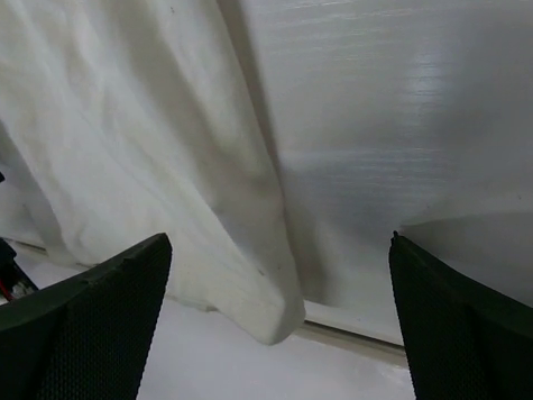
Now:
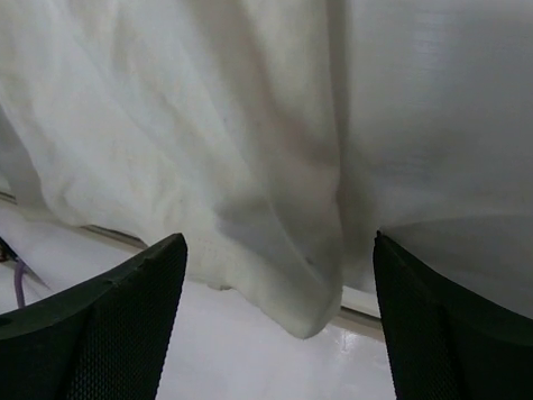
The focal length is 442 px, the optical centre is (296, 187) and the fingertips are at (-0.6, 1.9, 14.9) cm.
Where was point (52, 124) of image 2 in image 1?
[66, 178]
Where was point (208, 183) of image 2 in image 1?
[181, 214]
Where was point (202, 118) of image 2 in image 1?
[170, 162]
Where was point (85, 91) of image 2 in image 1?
[88, 150]
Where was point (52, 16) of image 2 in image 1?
[60, 95]
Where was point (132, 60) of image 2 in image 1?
[116, 122]
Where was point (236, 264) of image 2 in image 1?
[213, 284]
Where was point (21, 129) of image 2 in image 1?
[44, 184]
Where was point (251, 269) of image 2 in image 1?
[224, 287]
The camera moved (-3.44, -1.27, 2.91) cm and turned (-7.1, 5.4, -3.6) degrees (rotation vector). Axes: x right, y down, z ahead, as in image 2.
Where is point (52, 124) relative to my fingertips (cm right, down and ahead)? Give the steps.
In image 1: (66, 178)
Lens distortion: small
Without the rotation = (66, 178) rotated by (7.1, -5.4, 3.6) degrees = (10, 104)
Disparity in x = 10 - 52 = -42 px
Pixels from centre = 10 - 296 = -286 px
Depth = (focal length · move right - pixels from centre · move ahead) / disparity = (442 · (-3.44) - (-286) · 2.91) / (-42) = (-1520.48 - (-832.26)) / (-42) = -688.22 / (-42) = 16.4 cm
Right of the camera ≈ -9.2 cm
Down from the camera ≈ -2.4 cm
From the fingertips = (right, down, depth) - fingertips = (-9.2, -2.4, 16.4) - (-0.6, 1.9, 14.9) = (-8.6, -4.3, 1.5) cm
Between the fingers? no
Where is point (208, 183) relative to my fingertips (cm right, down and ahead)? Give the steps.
In image 1: (181, 214)
Lens distortion: small
Without the rotation = (181, 214) rotated by (7.1, -5.4, 3.6) degrees = (135, 150)
Disparity in x = 135 - 208 = -73 px
Pixels from centre = 135 - 296 = -161 px
Depth = (focal length · move right - pixels from centre · move ahead) / disparity = (442 · (-3.44) - (-161) · 2.91) / (-73) = (-1520.48 - (-468.51)) / (-73) = -1051.97 / (-73) = 14.4 cm
Right of the camera = (x - centre x) · depth / focal length = (208 - 296) · 14.4 / 442 = -2.9 cm
Down from the camera = (y - centre y) · depth / focal length = (183 - 187) · 14.4 / 442 = -0.1 cm
From the fingertips = (right, down, depth) - fingertips = (-2.9, -0.1, 14.4) - (-0.6, 1.9, 14.9) = (-2.3, -2.0, -0.5) cm
Between the fingers? maybe
